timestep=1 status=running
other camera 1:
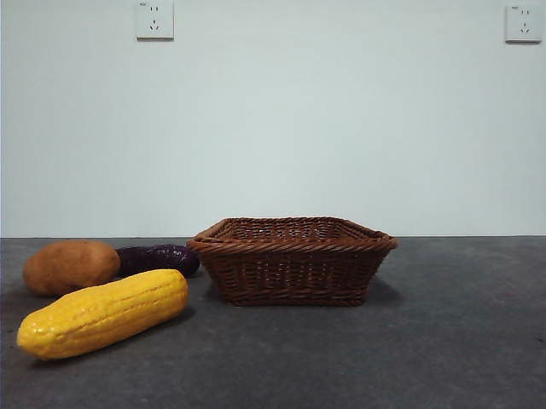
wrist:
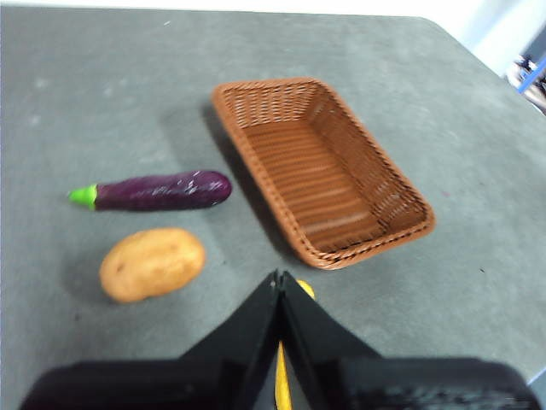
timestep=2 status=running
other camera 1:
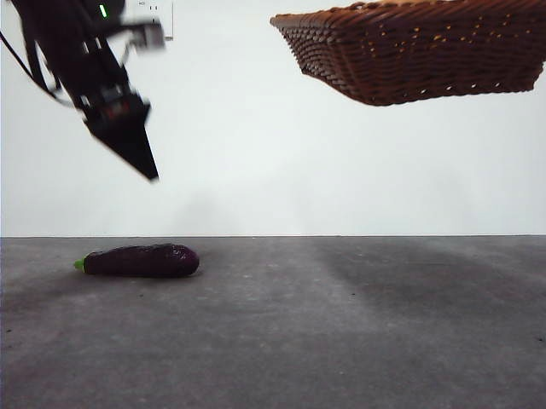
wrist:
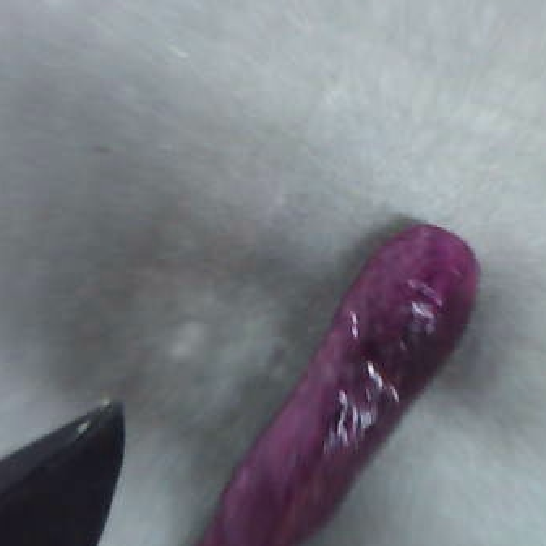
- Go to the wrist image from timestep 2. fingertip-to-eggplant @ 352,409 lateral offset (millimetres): left by 6
